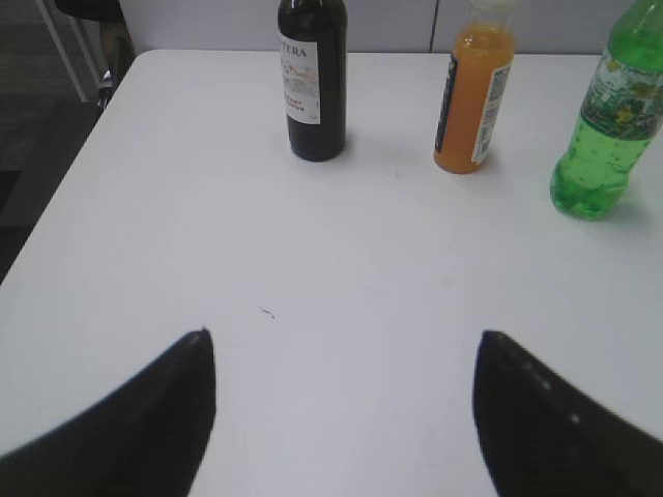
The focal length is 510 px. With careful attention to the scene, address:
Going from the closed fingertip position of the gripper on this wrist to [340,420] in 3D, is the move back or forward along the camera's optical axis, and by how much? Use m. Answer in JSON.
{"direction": "forward", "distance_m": 0.207}

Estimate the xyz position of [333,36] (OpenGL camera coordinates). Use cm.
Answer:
(-0.1, 15.8, -40.8)

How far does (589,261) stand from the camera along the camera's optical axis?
425mm

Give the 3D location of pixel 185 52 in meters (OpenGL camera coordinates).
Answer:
(-0.184, 0.226, -0.634)

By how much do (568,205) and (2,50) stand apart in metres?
2.332

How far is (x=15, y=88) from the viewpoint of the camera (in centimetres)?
188.0

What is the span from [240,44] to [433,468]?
1.736ft

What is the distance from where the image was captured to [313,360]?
1.165ft

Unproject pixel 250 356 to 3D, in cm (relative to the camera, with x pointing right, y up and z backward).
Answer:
(-5.9, -8.6, -35.6)

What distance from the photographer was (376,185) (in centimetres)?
48.1

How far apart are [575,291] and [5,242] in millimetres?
481

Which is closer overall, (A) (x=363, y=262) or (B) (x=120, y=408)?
(B) (x=120, y=408)

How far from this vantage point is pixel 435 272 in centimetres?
41.2

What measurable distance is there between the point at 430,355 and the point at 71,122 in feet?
1.551

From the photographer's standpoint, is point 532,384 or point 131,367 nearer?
point 532,384

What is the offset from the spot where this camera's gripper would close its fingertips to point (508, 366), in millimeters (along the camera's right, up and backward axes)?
(31, 7, 21)

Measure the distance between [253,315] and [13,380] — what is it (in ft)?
0.524

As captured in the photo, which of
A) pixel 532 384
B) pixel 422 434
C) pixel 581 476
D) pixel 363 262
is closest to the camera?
pixel 581 476

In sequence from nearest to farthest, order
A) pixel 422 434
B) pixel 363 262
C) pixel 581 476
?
pixel 581 476 < pixel 422 434 < pixel 363 262

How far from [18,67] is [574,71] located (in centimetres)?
206.3

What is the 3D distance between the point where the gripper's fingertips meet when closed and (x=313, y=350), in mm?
247

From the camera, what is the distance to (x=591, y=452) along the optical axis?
7.1 cm

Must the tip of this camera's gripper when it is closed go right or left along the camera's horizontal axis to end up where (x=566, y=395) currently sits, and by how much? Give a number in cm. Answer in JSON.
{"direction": "right", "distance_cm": 3.8}

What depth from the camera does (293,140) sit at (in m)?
0.493

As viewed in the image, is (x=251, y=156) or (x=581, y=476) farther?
(x=251, y=156)

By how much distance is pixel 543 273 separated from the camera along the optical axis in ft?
1.359

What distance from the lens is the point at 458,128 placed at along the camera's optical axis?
0.456 m
